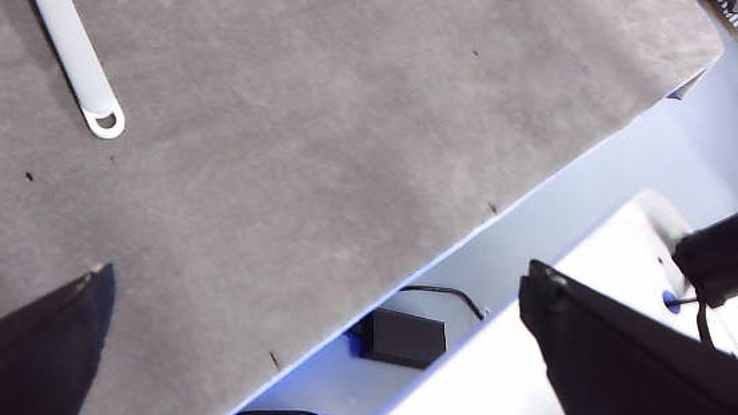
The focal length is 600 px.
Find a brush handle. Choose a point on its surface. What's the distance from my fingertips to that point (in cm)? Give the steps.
Where the fingertips would meet: at (320, 283), depth ~ 13.3 cm
Brush handle: at (75, 50), depth ~ 34.2 cm
Forward = object depth - fingertip depth = 34.2 - 13.3 = 20.9 cm
Right of the fingertips ~ -13.8 cm
Down from the fingertips ~ -8.9 cm
Straight-line distance = sqrt(forward**2 + right**2 + down**2) = sqrt(20.9**2 + (-13.8)**2 + (-8.9)**2) = 26.6 cm
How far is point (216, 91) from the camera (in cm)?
39.7
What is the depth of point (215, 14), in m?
0.430
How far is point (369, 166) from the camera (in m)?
0.427
